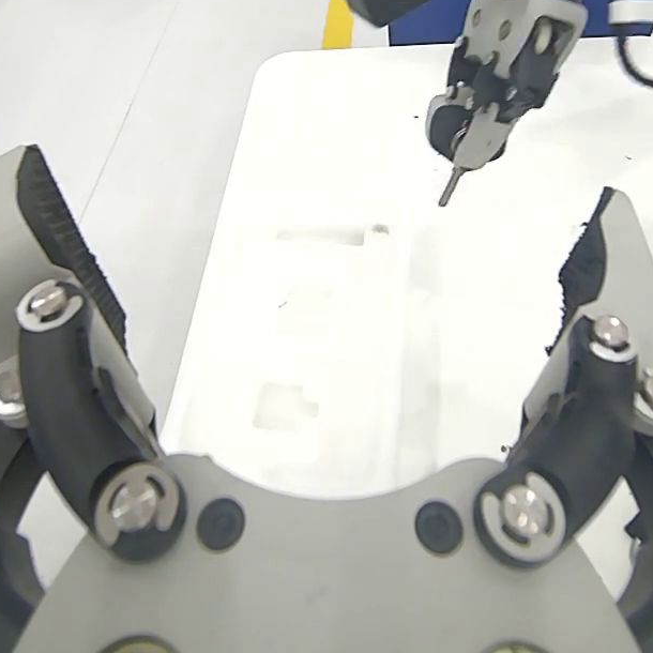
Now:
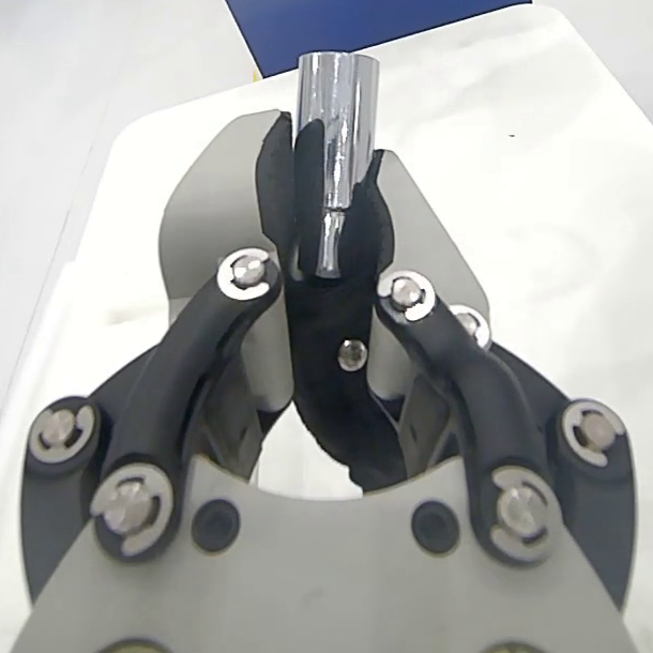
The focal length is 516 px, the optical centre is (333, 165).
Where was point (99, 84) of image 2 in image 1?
out of view
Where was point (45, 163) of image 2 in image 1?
[111, 48]
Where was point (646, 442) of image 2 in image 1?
out of view
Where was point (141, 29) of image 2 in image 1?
out of view
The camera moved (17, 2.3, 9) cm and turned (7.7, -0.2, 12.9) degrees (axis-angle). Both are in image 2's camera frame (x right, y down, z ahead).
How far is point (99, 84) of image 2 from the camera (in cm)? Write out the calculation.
Match in image 1: out of view, so can't triangulate
Depth by eye: about 206.8 cm
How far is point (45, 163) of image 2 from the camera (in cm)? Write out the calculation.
Match in image 1: (111, 48)
Lens distortion: small
With the camera's turn undone = (111, 48) rotated by (-7.7, 0.2, -12.9) degrees = (104, 170)
Disparity in x = 104 - 45 = 59 px
Pixels from centre = 104 - 333 = -229 px
Depth = (focal length * move right - pixels from centre * move ahead) / disparity = (516 * 17 - (-229) * 9) / 59 = (8772 - (-2061)) / 59 = 10833 / 59 = 183.6 cm
